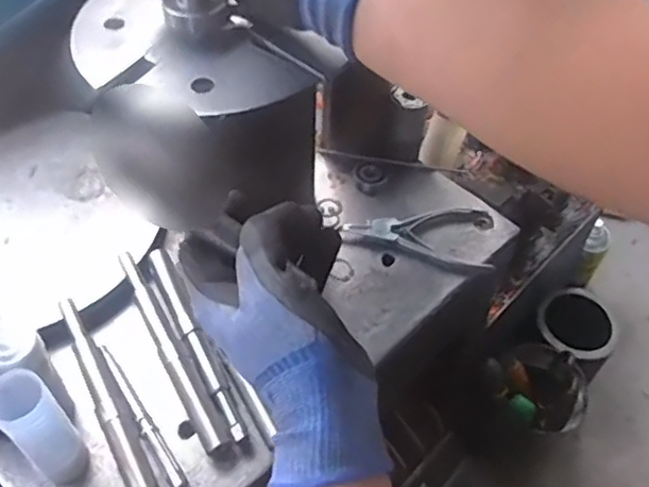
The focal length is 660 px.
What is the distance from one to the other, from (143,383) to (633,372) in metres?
0.798

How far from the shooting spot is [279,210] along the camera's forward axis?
0.391 meters

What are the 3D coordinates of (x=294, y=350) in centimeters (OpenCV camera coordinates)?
(-1.5, 5.4, 33.4)

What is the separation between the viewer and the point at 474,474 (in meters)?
0.902

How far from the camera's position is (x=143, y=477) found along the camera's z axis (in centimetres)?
45.1

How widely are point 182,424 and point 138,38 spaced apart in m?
0.280

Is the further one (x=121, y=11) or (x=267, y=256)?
(x=121, y=11)

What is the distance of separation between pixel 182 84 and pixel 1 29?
0.343 metres

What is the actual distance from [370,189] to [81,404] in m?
0.320

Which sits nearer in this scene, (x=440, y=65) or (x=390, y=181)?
(x=440, y=65)

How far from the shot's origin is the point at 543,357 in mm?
861

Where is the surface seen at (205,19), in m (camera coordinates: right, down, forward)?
(-0.082, -0.155, 0.457)

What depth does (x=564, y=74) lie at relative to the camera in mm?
324

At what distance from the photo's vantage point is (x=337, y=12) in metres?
0.404

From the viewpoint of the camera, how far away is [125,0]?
499 millimetres

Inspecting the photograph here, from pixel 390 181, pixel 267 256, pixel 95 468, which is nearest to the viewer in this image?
pixel 267 256

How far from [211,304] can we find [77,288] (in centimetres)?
21.9

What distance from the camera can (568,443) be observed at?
93.3 cm

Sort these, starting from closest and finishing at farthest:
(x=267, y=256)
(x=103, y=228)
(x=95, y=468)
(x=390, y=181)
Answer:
1. (x=267, y=256)
2. (x=95, y=468)
3. (x=103, y=228)
4. (x=390, y=181)

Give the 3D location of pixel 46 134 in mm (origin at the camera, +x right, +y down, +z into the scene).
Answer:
(-271, -106, 644)

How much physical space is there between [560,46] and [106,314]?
1.290ft

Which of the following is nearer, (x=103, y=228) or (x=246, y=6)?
(x=246, y=6)

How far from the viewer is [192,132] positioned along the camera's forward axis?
46.1cm
